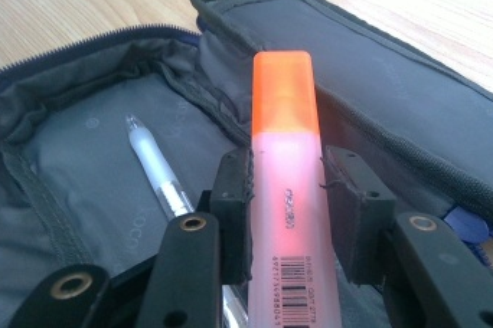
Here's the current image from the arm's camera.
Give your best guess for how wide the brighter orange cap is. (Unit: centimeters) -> Best guess: 1.8 cm.
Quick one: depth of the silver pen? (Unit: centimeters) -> It's about 14.6 cm away.
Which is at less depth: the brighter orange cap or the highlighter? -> The highlighter is in front.
